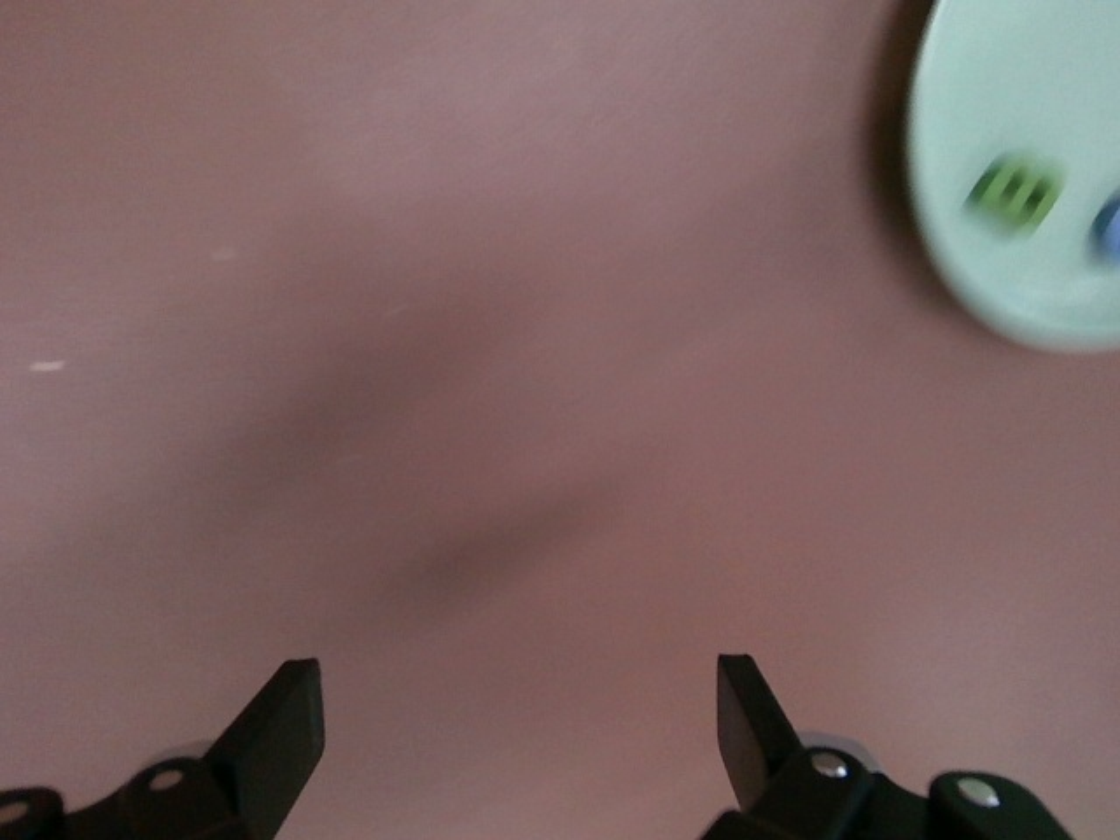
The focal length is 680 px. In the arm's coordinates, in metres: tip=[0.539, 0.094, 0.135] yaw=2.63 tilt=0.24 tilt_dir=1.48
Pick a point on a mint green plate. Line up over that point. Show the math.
Mint green plate: pixel (1017, 79)
Spot straight below the gripper: (503, 456)
Gap right in the image ~ 0.206 m
Gap up in the image ~ 0.149 m
Image right, in the arm's axes = (cos(yaw), sin(yaw)) = (cos(2.63), sin(2.63)) = (-0.872, 0.490)
Image up, in the arm's axes = (-sin(yaw), cos(yaw)) = (-0.490, -0.872)
Move = gap right * image right + gap up * image up = 0.206 * (-0.872, 0.490) + 0.149 * (-0.490, -0.872) = (-0.253, -0.029) m
New position = tip + move = (0.539, 0.094) + (-0.253, -0.029) = (0.286, 0.065) m
Length of the move = sqrt((-0.253)**2 + (-0.029)**2) = 0.255 m
Lined up before the move (within 0.02 m)? 0.255 >= 0.02, so no
